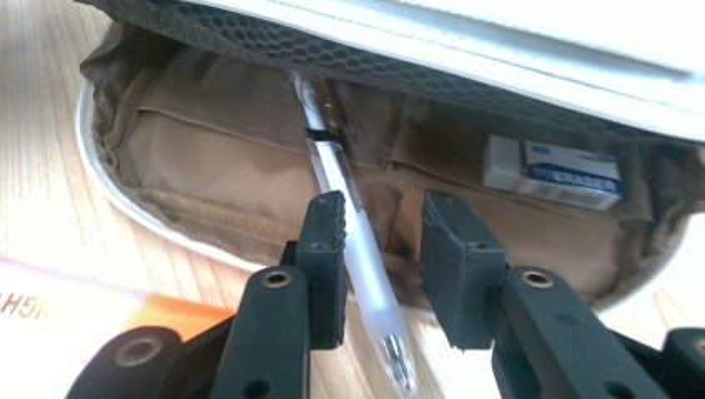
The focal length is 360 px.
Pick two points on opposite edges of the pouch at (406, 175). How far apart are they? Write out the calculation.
True span ≈ 21.2 cm
Edge pixels: (81, 99), (678, 239)
Span in the image = sqrt((678 - 81)^2 + (239 - 99)^2) = 613 px
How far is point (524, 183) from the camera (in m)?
0.124
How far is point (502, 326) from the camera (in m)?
0.071
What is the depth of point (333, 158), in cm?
12.5
